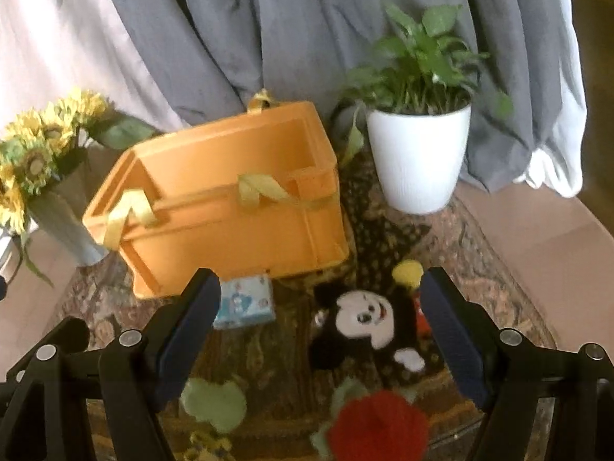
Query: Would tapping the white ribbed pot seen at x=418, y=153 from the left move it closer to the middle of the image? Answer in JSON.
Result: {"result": "no"}
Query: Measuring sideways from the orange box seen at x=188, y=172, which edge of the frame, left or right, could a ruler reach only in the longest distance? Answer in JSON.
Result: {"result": "right"}
